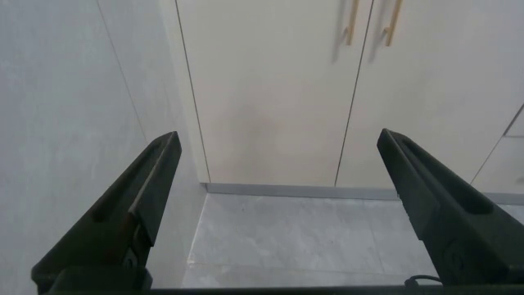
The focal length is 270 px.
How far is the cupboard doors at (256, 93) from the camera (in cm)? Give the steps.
Actual size ~ 37.3 cm
Edges: (194, 93), (353, 93)
Size in pixels = 353 - 194 = 159 px
Depth = focal length * actual size / size in pixels = 270 * 37.3 / 159 = 63.3 cm
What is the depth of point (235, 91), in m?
0.625
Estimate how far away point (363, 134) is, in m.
0.690
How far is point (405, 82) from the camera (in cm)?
59.9
